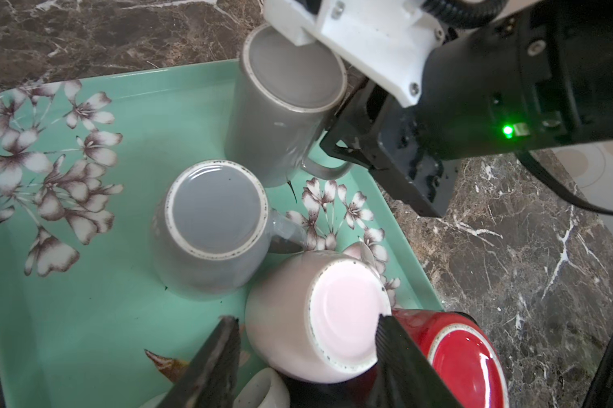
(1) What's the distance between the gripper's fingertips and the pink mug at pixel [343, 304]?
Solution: 5.7 cm
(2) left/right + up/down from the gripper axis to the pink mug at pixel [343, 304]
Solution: 1.9 cm right and 3.7 cm down
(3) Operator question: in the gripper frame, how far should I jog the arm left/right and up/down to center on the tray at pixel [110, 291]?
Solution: 14.2 cm left and 7.0 cm down
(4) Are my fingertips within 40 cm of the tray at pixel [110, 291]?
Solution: yes
